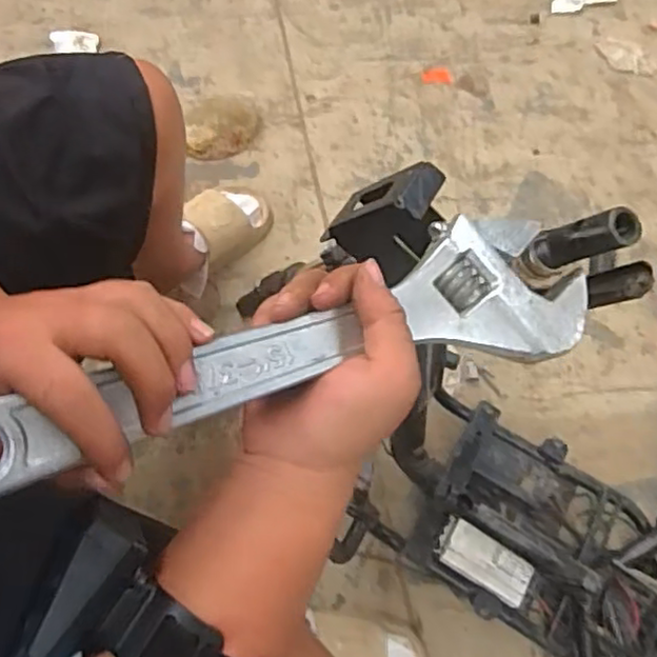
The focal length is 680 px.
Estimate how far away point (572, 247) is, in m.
0.405
